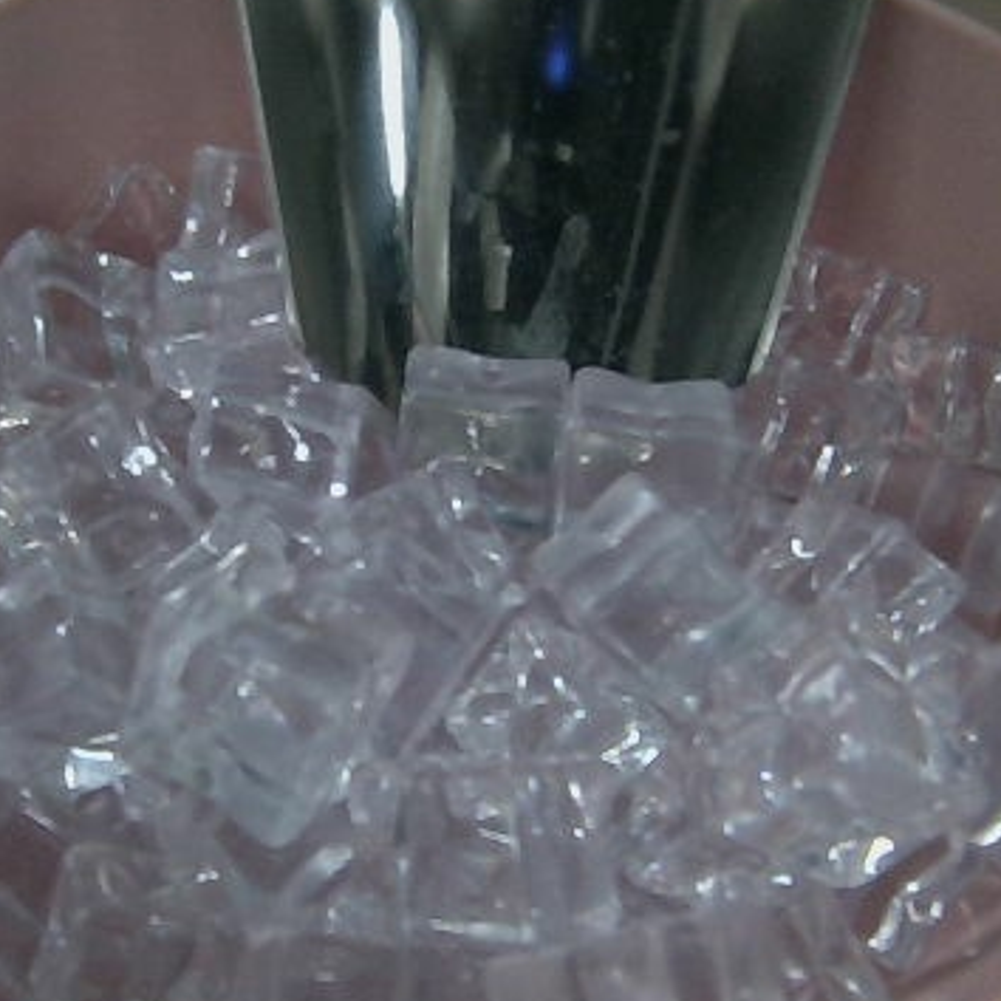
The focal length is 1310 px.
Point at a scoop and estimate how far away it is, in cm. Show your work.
Position in the image: (549, 86)
Endpoints: (264, 132), (829, 132)
Apparent span = 829 − 264 = 565 px
Real span ≈ 7.5 cm
Distance = focal length × real span / apparent span = 1310 × 7.5 / 565 = 17.4 cm
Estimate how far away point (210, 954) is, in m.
0.143
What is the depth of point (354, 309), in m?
0.189
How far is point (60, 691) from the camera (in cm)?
15.7
